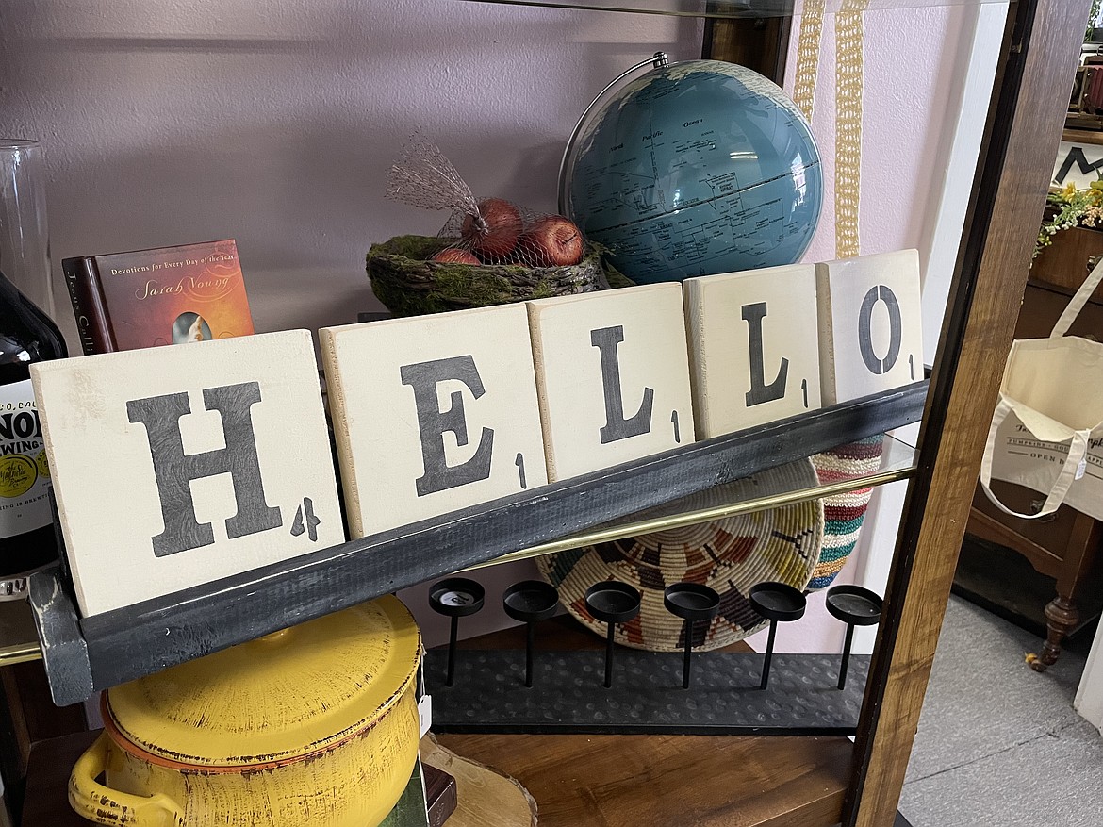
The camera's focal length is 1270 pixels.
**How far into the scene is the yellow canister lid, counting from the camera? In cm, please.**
91.5

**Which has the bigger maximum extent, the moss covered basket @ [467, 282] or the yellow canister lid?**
yellow canister lid

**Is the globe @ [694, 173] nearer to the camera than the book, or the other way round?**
book

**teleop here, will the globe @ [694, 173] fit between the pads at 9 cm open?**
No.

